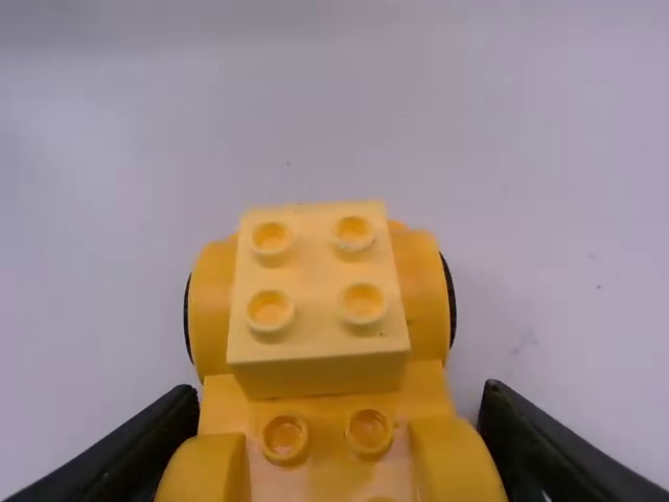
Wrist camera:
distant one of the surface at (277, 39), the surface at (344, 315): The surface at (277, 39).
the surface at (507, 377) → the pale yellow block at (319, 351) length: 6.0 cm.
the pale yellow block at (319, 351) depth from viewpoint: 7.0 cm.
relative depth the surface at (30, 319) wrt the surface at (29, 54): -9.6 cm.
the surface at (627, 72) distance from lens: 18.8 cm.
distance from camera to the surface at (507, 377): 10.5 cm.
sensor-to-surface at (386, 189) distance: 14.7 cm.
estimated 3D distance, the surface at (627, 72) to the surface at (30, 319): 25.7 cm.
